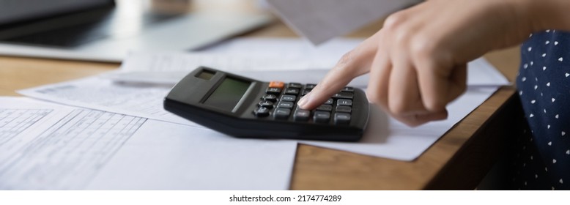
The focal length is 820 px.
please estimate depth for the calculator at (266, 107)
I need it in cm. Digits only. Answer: 63.2
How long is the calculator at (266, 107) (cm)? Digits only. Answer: 15.5
